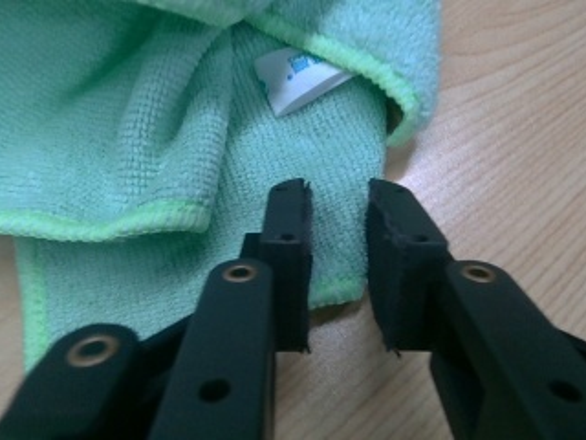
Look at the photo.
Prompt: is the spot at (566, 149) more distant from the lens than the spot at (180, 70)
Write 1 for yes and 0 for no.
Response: 1

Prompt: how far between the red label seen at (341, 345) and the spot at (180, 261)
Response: red label not visible

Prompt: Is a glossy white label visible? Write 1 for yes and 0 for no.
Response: 1

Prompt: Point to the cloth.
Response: (107, 118)

